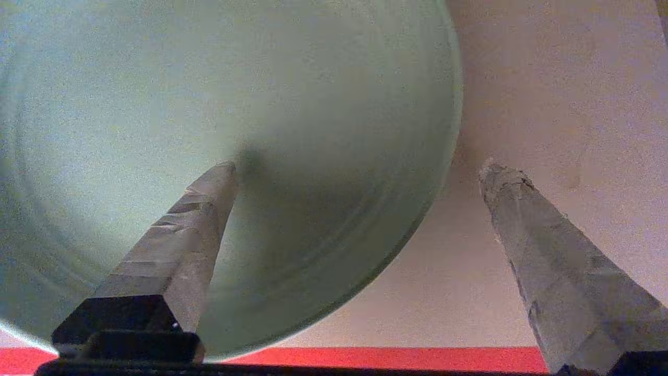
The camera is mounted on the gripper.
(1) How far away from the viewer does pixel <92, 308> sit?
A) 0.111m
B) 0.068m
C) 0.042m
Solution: B) 0.068m
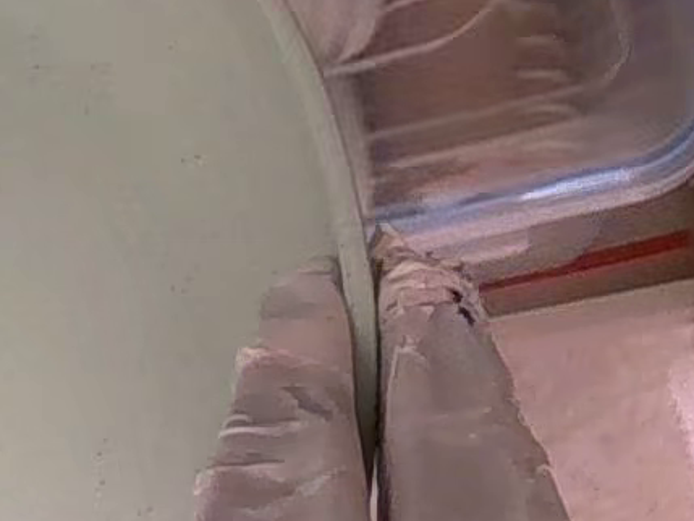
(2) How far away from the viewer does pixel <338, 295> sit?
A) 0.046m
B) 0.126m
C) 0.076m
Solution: B) 0.126m
